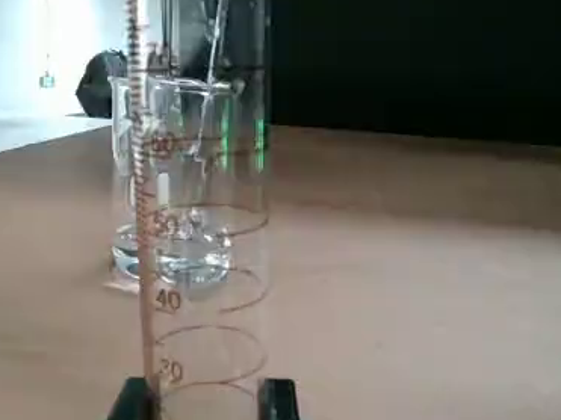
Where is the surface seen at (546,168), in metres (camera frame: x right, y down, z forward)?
(0.409, -0.064, 0.930)

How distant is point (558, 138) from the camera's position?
1270mm

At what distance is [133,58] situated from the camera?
112 millimetres

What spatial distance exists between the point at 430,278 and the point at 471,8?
1000mm

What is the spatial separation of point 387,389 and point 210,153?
0.176 metres

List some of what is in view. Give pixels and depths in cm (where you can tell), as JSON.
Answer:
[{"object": "little clear liquid", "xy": [167, 260]}, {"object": "graduated cylinder", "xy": [206, 150], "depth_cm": 11.5}]

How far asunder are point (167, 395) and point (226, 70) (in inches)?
2.79

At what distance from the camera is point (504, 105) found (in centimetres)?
126.8

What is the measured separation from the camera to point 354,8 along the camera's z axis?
126.5 cm

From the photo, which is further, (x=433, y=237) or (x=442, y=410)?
(x=433, y=237)

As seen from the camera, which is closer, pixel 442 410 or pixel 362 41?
pixel 442 410

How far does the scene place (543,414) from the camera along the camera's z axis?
0.244 metres

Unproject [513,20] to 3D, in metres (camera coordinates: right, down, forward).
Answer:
(0.474, -0.388, 1.230)

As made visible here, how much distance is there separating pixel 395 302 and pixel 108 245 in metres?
0.206

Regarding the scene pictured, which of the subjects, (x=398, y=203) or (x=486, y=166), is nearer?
(x=398, y=203)

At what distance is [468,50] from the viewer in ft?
4.110

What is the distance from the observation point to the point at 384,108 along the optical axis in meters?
1.299

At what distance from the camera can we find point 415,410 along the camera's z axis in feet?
0.787
